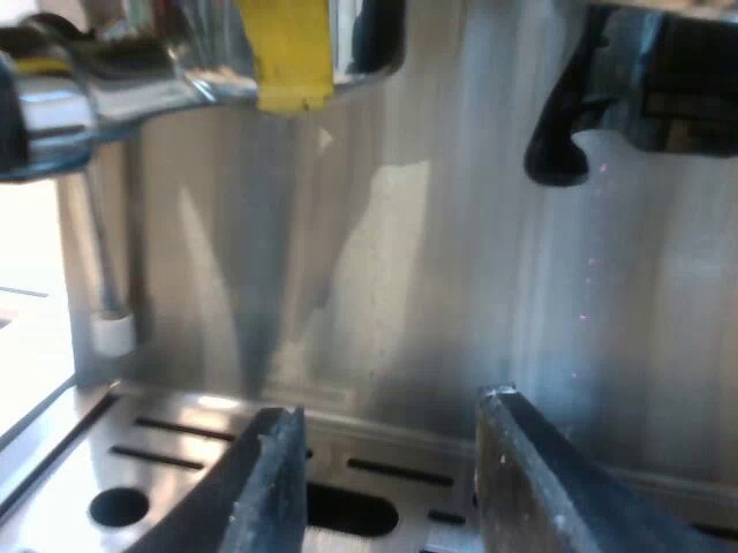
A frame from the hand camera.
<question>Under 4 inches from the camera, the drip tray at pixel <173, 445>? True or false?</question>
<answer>False.</answer>
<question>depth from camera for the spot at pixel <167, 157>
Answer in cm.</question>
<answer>I'd say 22.9 centimetres.</answer>
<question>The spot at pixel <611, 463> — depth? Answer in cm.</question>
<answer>23.9 centimetres from the camera.</answer>
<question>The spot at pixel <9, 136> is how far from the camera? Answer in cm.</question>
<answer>The camera is 11.6 centimetres from the spot at pixel <9, 136>.</answer>
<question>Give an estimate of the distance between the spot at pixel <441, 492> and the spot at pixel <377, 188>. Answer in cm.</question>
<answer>~10.0 centimetres</answer>
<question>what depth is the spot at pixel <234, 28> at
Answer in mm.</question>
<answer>It's about 130 millimetres away.</answer>
